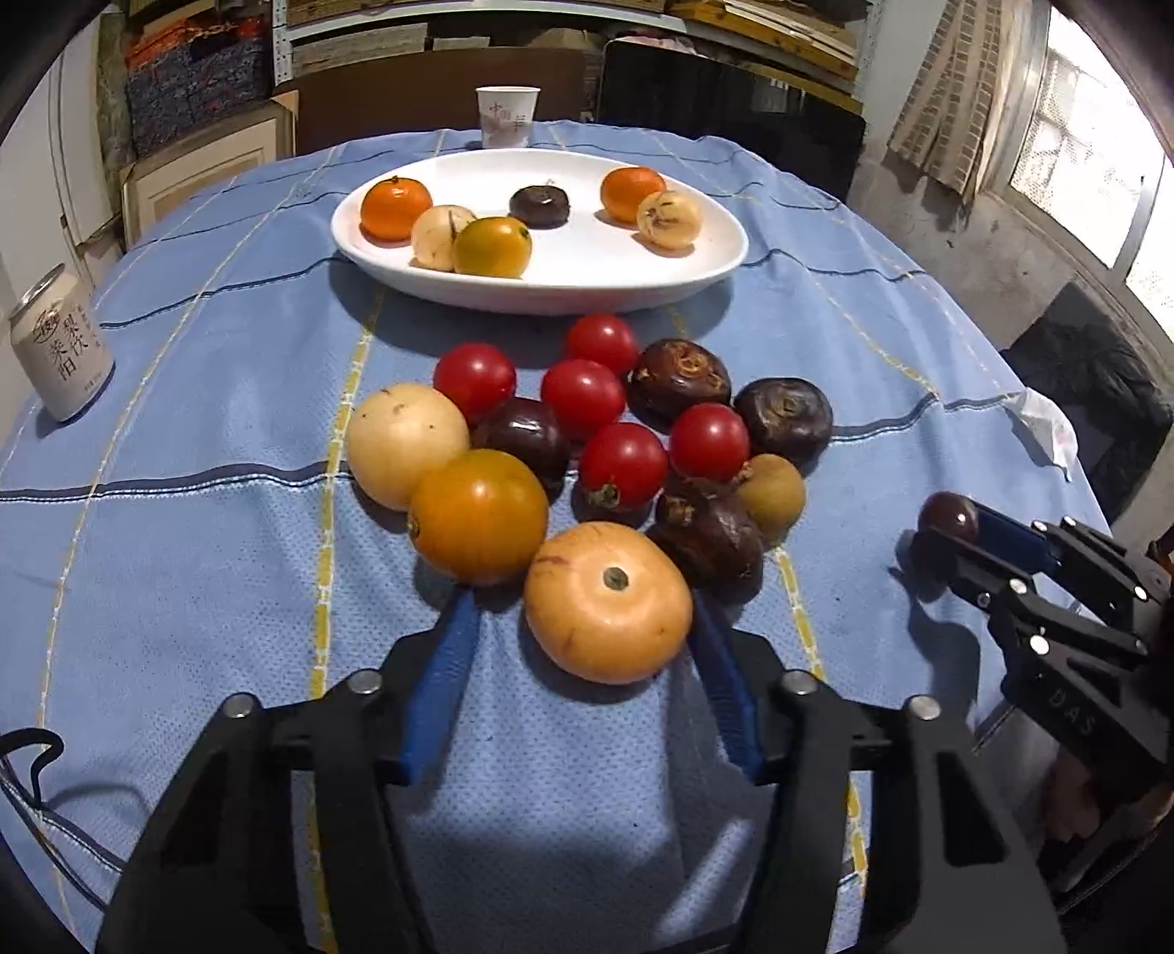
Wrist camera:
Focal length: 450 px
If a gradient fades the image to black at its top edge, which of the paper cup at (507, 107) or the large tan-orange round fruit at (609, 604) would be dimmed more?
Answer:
The paper cup.
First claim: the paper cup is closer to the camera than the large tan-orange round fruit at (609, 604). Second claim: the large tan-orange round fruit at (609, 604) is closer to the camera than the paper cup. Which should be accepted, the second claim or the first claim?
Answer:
The second claim.
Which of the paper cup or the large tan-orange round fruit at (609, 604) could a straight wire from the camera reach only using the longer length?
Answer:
The paper cup.
